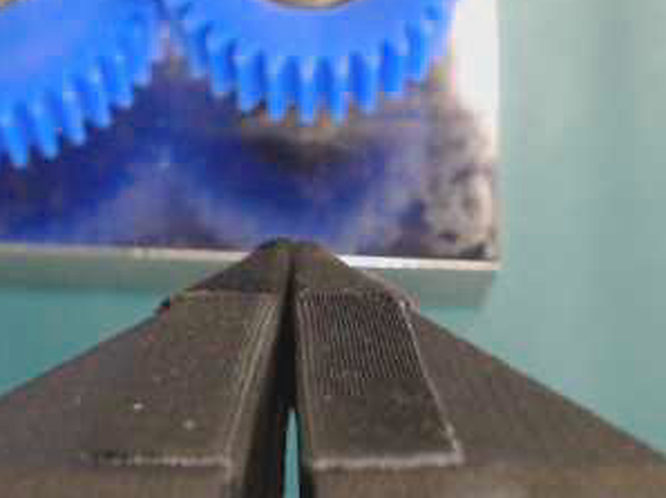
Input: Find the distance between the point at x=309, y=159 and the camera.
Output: Roughly 31.5 cm
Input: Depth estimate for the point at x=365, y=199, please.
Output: Roughly 31.3 cm
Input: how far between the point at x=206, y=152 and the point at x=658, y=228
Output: Roughly 10.6 cm
